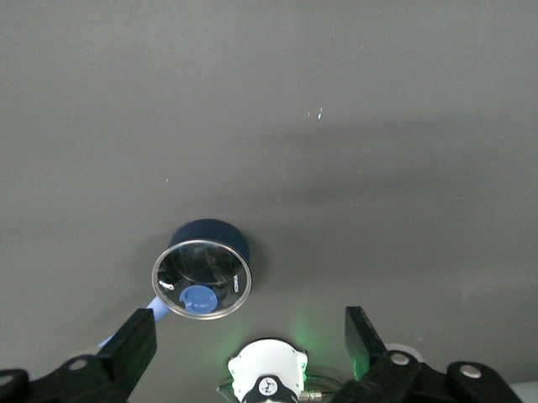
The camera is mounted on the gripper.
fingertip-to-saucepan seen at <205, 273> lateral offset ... left 11.1 cm
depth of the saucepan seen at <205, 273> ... 59.2 cm
